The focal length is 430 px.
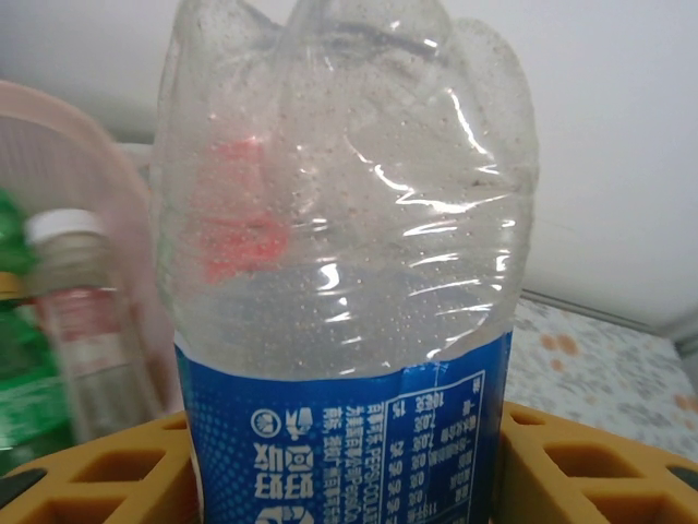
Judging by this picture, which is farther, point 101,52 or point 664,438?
point 664,438

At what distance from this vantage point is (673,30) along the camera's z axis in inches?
17.65

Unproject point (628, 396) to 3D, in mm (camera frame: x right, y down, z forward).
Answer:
(456, 216, 682)

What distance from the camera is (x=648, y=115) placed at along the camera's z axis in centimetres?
52.3

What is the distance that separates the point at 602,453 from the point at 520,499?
16 mm

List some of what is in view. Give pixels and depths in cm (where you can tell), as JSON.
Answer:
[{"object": "white-capped bottle", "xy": [76, 305], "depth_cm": 24.6}, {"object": "blue label", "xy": [347, 442]}]

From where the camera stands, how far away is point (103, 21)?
48.2cm

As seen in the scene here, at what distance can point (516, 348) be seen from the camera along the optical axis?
2.165 feet

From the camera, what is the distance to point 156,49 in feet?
1.65

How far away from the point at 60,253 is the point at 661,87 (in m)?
0.63

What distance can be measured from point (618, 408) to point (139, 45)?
839 mm

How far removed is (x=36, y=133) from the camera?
0.909 ft

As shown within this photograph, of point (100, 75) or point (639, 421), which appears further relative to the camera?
point (639, 421)

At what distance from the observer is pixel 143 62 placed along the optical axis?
0.52 metres

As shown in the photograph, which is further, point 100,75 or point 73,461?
point 100,75

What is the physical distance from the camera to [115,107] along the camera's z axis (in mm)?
565

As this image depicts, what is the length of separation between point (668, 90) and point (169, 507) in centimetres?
64.0

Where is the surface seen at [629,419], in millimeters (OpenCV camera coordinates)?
(440, 242, 654)
